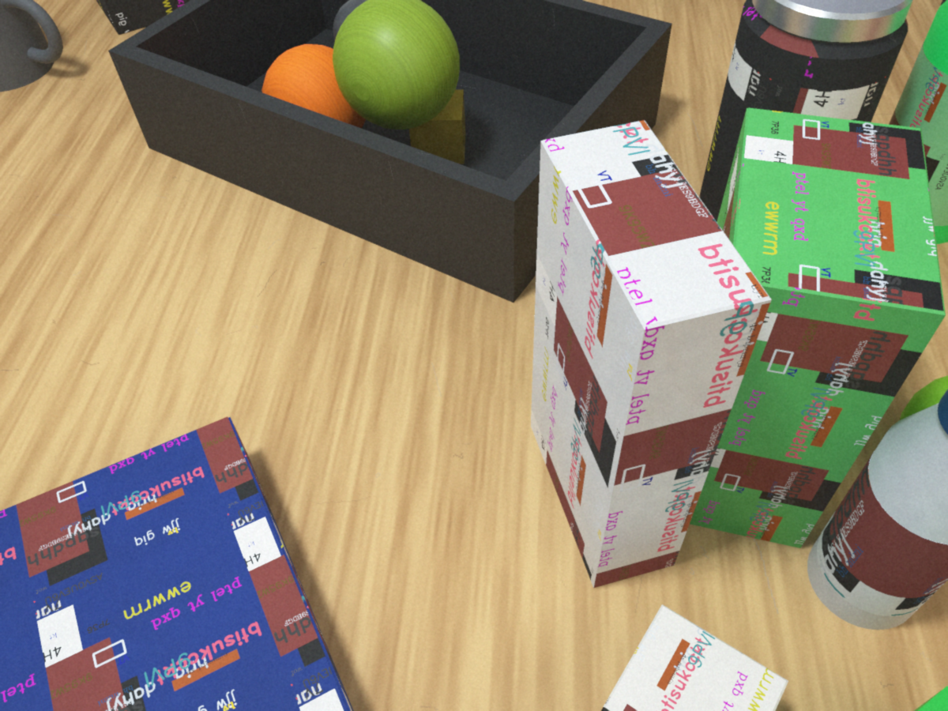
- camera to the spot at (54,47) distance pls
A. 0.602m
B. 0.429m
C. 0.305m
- A
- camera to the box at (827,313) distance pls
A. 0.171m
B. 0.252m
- B
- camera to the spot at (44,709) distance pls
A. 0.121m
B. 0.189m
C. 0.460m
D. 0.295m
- D
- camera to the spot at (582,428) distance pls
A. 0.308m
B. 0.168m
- A
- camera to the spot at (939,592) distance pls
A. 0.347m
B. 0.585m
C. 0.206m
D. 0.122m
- A
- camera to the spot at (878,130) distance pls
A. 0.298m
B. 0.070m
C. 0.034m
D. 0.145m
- A
